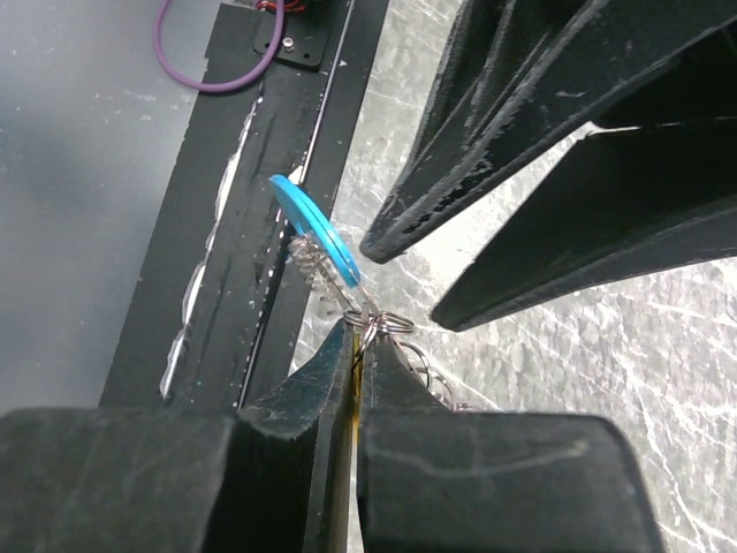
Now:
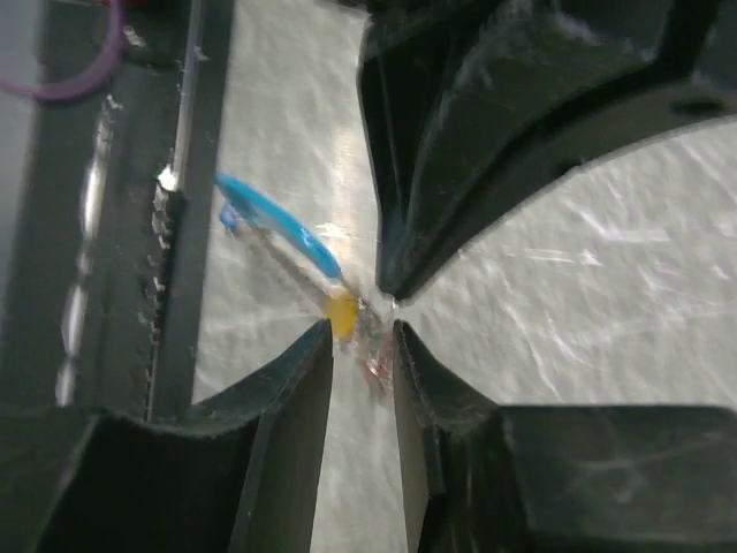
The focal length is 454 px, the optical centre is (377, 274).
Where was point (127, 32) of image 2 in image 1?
[282, 37]
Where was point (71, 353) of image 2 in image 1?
[187, 323]
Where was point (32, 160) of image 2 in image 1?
[185, 144]
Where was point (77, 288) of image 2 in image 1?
[203, 267]
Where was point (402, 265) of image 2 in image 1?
moved
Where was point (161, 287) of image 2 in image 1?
[273, 274]
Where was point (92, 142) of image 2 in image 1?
[238, 134]
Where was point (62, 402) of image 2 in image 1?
[171, 367]
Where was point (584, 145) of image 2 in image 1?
moved
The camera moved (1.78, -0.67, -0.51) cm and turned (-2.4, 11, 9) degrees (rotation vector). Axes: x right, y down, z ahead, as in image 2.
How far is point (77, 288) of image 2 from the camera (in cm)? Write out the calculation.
In image 1: (203, 267)
Lens distortion: small
Corrected for the turn = (203, 267) rotated by (2.4, -11, -9) degrees = (94, 284)
Parallax in x = 94 - 77 = 17 px
Pixels from centre = 94 - 377 = -283 px
Depth = (focal length * move right - pixels from centre * move ahead) / parallax = (454 * 1.78 - (-283) * (-0.51)) / 17 = (808.12 - 144.33) / 17 = 663.79 / 17 = 39.0 cm
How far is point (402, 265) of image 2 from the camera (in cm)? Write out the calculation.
In image 1: it moved, so can't triangulate
Estimated depth: about 14.4 cm
